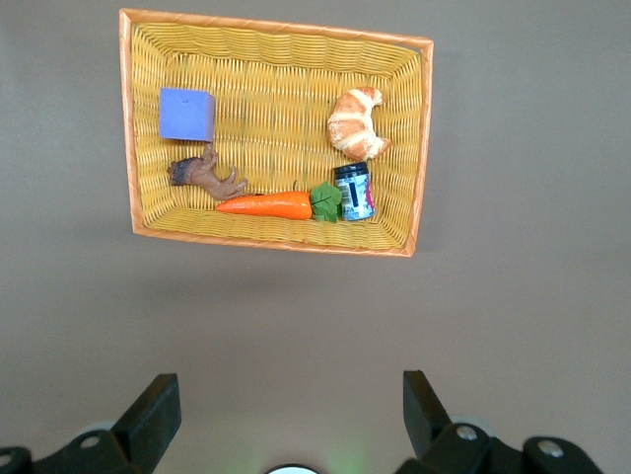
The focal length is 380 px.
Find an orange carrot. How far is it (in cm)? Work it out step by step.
Location: (290, 204)
Edges: (217, 205), (311, 205)
Apparent size = 311 - 217 = 94 px
Physical size: about 13.8 cm
Distance = focal length * physical size / apparent size = 380 * 13.8 / 94 = 55.8 cm
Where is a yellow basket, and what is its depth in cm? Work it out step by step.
Location: (274, 76)
Edges: (125, 122), (427, 149)
Apparent size = sqrt((427 - 125)^2 + (149 - 122)^2) = 303 px
Physical size: about 39.1 cm
Distance = focal length * physical size / apparent size = 380 * 39.1 / 303 = 49.0 cm
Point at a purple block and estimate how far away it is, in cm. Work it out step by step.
Location: (187, 111)
Edges: (160, 113), (214, 116)
Apparent size = sqrt((214 - 160)^2 + (116 - 113)^2) = 54 px
Physical size: about 6.8 cm
Distance = focal length * physical size / apparent size = 380 * 6.8 / 54 = 47.9 cm
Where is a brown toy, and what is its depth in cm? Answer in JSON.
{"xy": [195, 172], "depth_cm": 53.3}
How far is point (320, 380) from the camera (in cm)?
63.2
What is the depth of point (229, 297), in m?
0.602
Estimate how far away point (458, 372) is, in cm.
63.3
